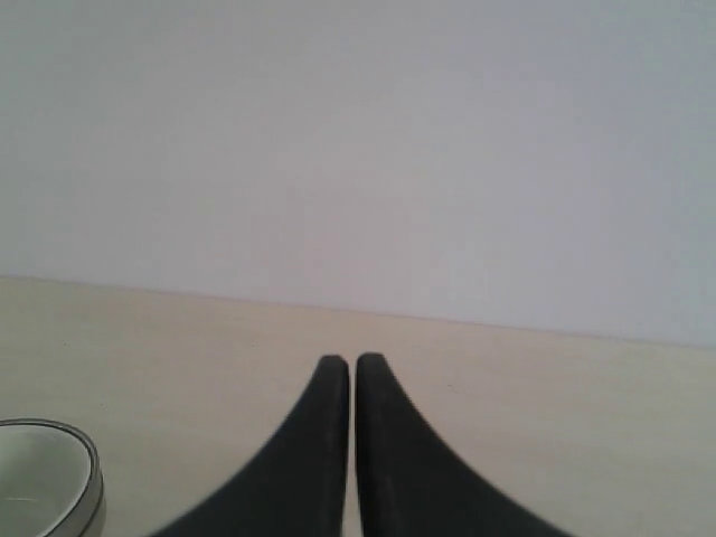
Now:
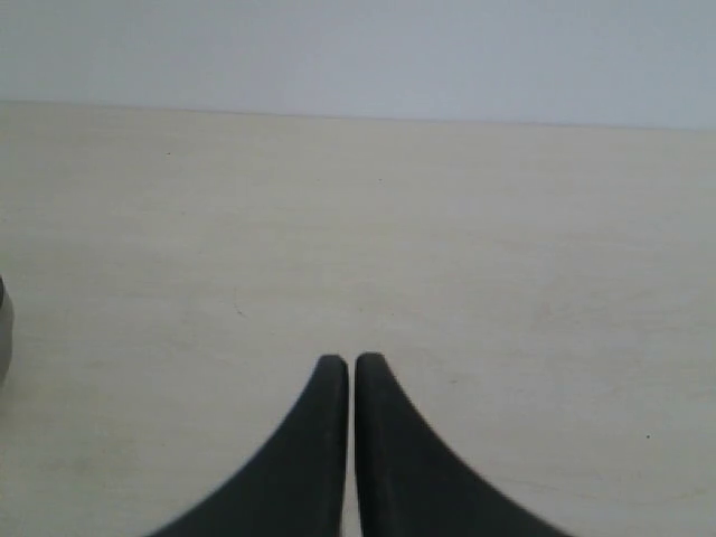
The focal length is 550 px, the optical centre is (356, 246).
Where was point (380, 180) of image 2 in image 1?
[447, 388]
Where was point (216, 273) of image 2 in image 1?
hidden
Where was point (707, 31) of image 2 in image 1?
out of view
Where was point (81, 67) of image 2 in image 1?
[184, 266]
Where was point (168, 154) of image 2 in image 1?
[249, 350]
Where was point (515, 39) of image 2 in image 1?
[575, 260]
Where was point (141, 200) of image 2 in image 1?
[222, 396]
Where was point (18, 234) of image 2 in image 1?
[110, 424]
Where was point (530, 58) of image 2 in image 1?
[591, 277]
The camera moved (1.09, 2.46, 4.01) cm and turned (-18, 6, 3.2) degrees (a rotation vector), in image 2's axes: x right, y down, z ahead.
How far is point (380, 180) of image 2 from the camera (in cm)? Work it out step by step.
In image 1: (447, 388)
Lens distortion: small
Corrected for the turn = (447, 388) rotated by (18, -6, -3.2) degrees = (389, 208)
Shift in y = 208 - 180 = 28 px
Pixels from centre = 208 - 246 = -38 px
Depth = (focal length * move down - pixels from centre * move ahead) / shift = (550 * 2.46 - (-38) * 4.01) / 28 = (1353 - (-152.38)) / 28 = 1505.38 / 28 = 53.8 cm
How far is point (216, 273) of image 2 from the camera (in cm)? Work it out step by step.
In image 1: hidden, so can't triangulate
Depth by eye ~ 41.6 cm
